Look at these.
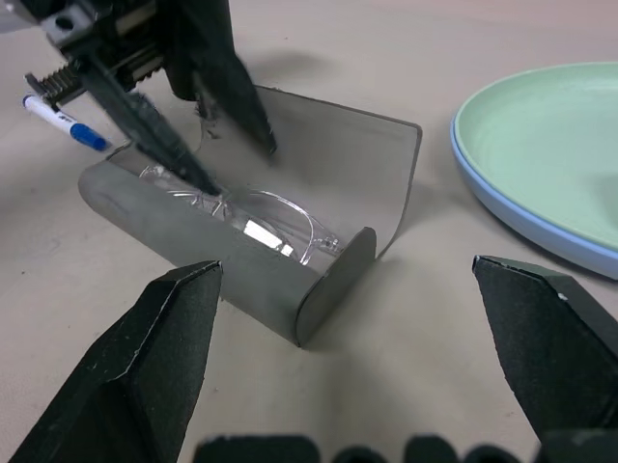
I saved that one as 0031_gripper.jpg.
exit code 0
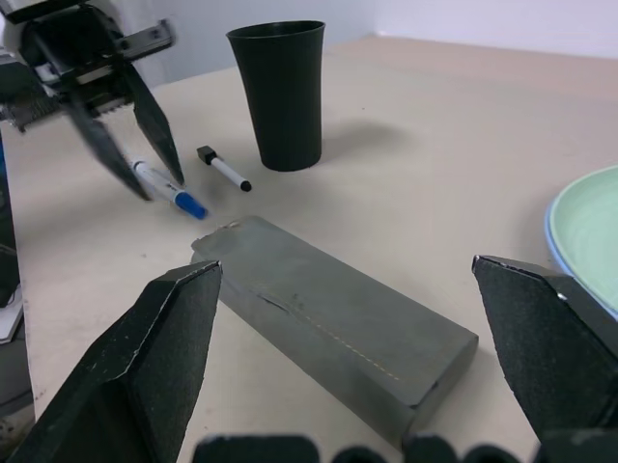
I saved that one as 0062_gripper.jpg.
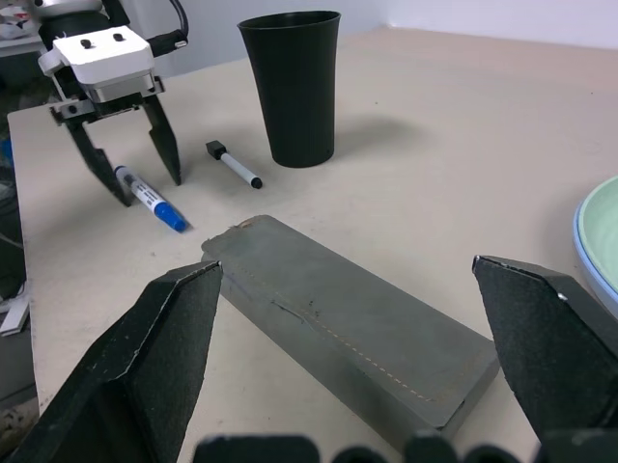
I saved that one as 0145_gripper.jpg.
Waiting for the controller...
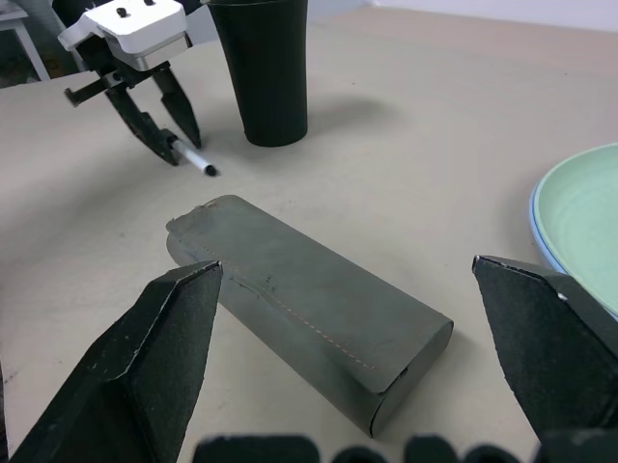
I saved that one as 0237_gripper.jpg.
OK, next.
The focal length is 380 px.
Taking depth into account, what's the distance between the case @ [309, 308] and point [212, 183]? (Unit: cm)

About 16.9 centimeters

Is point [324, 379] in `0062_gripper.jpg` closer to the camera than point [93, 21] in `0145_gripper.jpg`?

Yes

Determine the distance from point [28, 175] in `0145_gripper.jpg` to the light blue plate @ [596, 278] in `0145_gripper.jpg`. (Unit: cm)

About 45.9 centimeters

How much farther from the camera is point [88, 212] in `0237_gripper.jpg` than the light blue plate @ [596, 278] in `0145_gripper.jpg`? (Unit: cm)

11.5 centimeters

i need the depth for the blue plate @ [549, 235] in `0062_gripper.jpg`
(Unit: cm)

About 19.5 centimeters

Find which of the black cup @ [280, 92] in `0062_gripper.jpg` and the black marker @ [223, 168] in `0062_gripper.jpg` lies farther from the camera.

The black marker

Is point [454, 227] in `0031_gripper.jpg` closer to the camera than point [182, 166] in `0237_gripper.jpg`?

Yes

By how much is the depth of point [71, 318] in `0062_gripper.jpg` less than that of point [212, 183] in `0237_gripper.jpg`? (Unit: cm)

7.4 centimeters

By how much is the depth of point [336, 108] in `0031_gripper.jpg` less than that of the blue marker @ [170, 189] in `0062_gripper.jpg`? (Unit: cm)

13.2 centimeters

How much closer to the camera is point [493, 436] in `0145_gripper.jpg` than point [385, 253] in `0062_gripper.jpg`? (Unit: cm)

9.3 centimeters

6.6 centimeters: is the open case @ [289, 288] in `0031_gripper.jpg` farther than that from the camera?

Yes

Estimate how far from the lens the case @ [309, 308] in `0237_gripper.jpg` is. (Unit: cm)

About 15.8 centimeters

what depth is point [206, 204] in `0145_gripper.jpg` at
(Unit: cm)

About 29.7 centimeters

